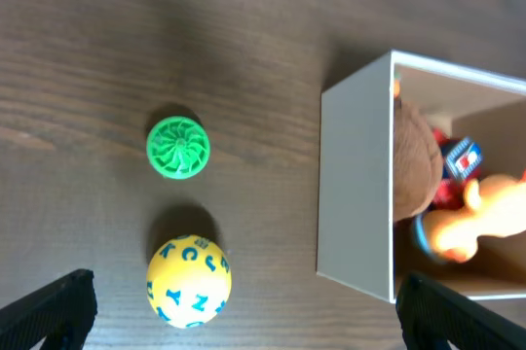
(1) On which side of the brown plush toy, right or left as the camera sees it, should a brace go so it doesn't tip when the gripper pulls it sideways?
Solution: left
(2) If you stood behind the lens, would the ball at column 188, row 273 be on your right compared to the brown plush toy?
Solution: no
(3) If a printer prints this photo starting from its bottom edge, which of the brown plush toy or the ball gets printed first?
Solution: the ball
